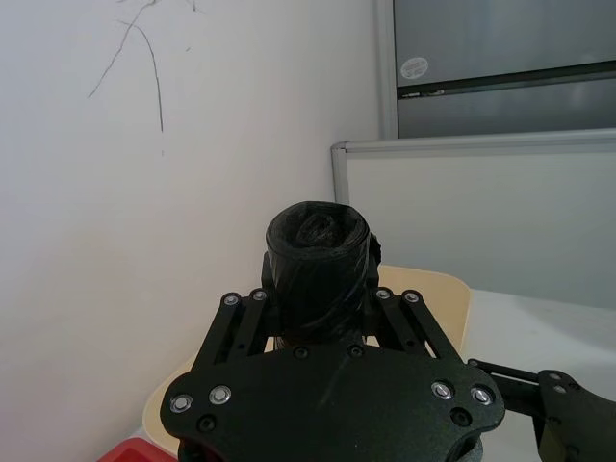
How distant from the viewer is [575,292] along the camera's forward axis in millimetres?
623

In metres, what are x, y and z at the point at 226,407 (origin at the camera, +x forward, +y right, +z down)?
(0.098, -0.021, 0.046)

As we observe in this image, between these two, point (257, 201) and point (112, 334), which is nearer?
point (112, 334)

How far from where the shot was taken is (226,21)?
1.471ft

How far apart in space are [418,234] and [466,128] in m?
0.297

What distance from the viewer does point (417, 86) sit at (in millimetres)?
836

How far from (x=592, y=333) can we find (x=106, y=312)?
1.938 feet

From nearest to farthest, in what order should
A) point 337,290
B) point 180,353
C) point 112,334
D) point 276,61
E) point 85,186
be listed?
point 337,290, point 85,186, point 112,334, point 180,353, point 276,61

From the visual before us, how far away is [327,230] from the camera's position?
0.158 m

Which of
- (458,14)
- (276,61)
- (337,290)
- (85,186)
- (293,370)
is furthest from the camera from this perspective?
(458,14)

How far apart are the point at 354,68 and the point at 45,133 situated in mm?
607

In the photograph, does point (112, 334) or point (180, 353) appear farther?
point (180, 353)

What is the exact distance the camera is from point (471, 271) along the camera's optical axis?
0.686 metres

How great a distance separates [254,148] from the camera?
52.3cm

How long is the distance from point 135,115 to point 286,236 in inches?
11.25

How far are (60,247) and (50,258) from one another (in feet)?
0.037

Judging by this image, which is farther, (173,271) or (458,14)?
(458,14)

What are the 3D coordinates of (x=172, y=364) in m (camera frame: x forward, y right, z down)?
(0.457, -0.163, 0.160)

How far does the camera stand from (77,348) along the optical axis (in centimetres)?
35.8

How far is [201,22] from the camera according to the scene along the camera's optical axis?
41.6 cm

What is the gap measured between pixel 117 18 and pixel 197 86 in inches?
4.08

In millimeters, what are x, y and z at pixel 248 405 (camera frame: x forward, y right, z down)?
(98, -15, 45)

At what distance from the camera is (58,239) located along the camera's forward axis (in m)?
0.323
